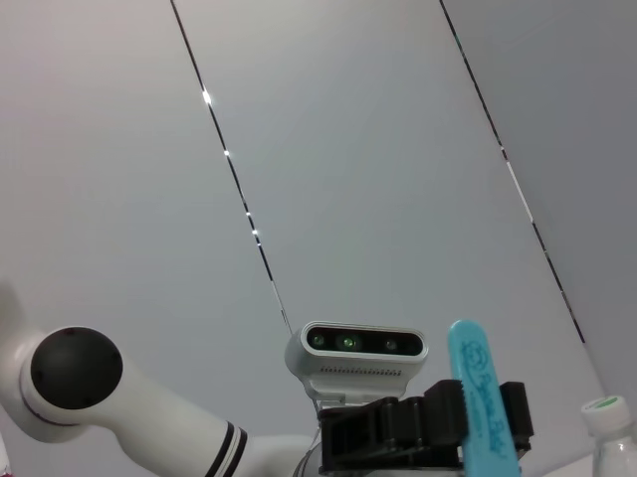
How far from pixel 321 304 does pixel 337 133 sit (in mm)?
262

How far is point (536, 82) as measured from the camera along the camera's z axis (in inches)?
31.46

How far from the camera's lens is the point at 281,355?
0.851 metres

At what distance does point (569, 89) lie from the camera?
0.740m

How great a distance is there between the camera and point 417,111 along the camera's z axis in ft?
3.064

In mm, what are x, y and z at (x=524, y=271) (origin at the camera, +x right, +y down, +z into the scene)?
(296, 48, 901)

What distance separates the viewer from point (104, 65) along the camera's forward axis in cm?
89.7

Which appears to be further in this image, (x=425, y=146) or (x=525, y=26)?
(x=425, y=146)

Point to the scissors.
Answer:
(483,398)

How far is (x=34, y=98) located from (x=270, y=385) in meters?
0.531

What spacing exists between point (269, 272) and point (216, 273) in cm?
7.5

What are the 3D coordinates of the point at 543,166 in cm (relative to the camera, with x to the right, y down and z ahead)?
(30.5, -10.3, 84.6)

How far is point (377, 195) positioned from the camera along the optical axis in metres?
0.905

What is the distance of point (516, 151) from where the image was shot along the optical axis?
90.3 centimetres

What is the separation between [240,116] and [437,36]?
1.111ft

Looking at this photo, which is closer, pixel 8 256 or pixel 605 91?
pixel 605 91

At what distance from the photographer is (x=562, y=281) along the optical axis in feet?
2.940
